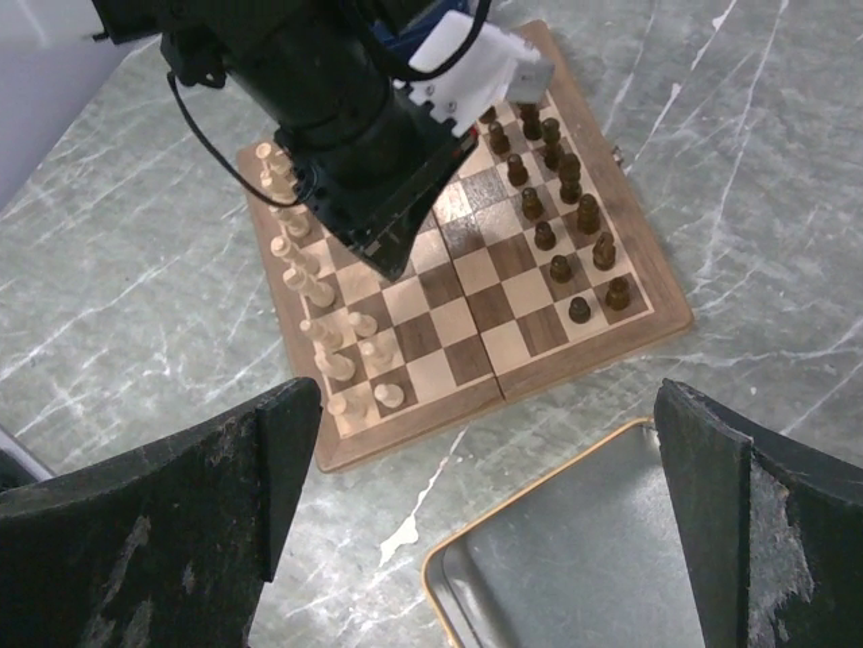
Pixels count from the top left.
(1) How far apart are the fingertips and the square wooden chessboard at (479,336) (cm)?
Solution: 27.8 centimeters
